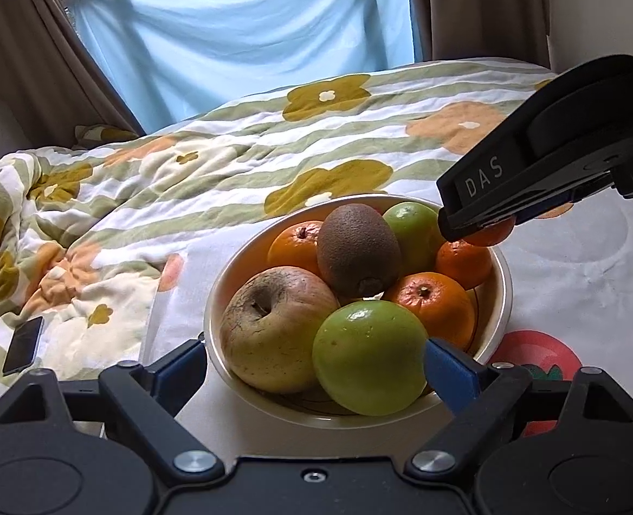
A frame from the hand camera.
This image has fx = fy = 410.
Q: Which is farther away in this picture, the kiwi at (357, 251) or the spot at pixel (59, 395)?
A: the kiwi at (357, 251)
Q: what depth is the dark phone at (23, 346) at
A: 60.1 centimetres
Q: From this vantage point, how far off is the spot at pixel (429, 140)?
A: 82.0 centimetres
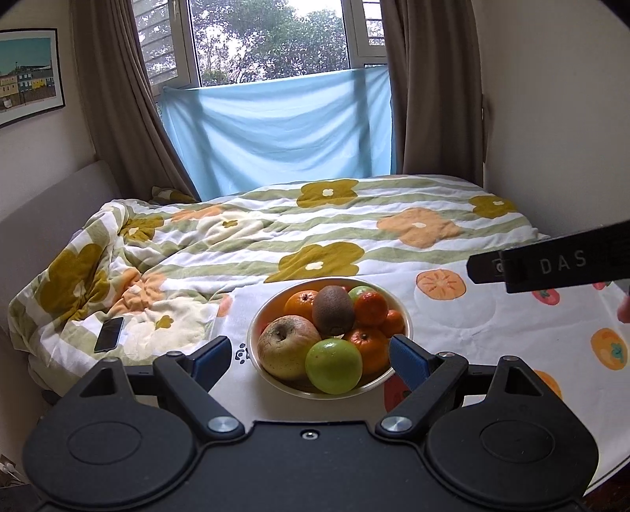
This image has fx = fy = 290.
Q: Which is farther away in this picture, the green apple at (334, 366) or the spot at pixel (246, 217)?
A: the spot at pixel (246, 217)
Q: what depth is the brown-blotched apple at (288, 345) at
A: 29.0 centimetres
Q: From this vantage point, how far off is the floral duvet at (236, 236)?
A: 105.1 centimetres
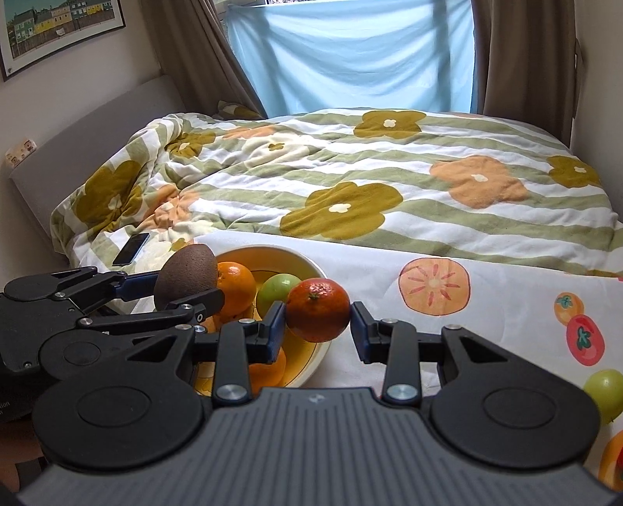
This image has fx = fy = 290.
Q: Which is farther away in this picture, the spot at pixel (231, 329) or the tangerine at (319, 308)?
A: the tangerine at (319, 308)
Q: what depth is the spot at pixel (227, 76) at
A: 141.8 centimetres
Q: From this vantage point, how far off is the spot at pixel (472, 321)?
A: 25.1 centimetres
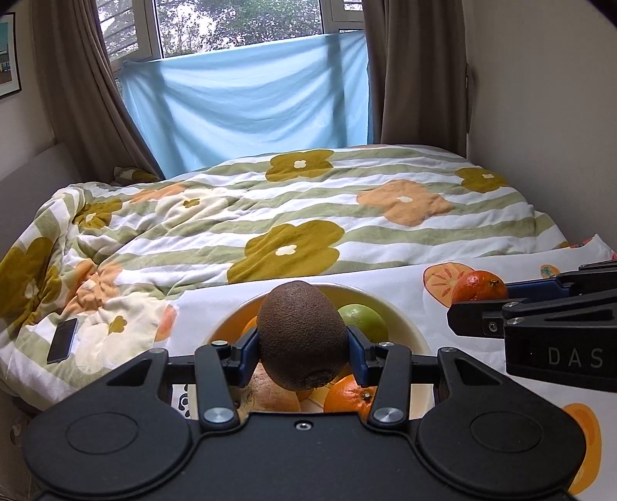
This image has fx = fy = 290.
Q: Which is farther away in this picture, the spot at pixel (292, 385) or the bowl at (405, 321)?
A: the bowl at (405, 321)
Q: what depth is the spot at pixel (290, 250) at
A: 68.7 centimetres
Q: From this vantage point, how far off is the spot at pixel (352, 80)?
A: 125.9 centimetres
